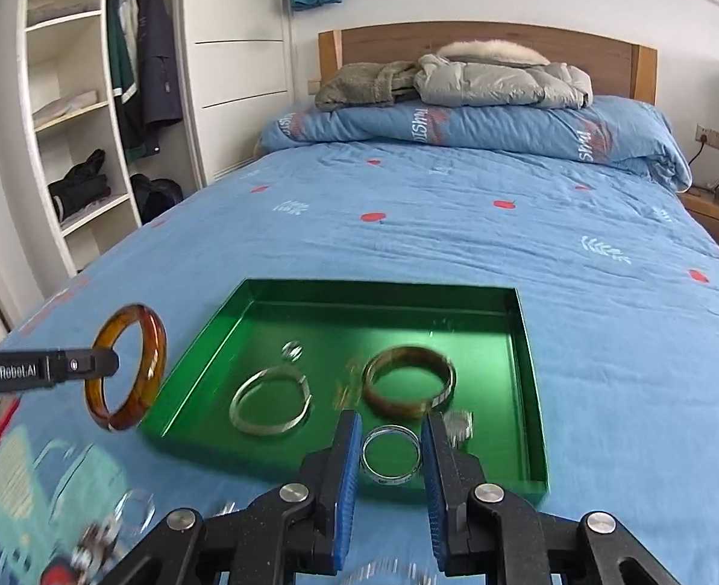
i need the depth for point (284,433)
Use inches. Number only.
10.6
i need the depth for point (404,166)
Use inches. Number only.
36.2
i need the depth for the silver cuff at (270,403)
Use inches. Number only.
11.6
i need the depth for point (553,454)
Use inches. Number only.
8.8
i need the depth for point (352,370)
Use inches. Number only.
12.6
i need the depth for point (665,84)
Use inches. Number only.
39.8
